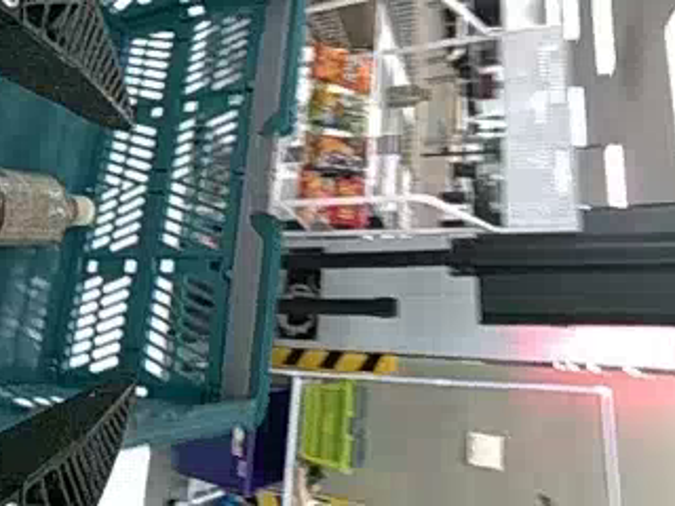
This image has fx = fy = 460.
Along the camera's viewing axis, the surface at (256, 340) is 0.38 metres out.
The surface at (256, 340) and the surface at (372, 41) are 2.12 metres apart.
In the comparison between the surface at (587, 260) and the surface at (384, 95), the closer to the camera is the surface at (587, 260).
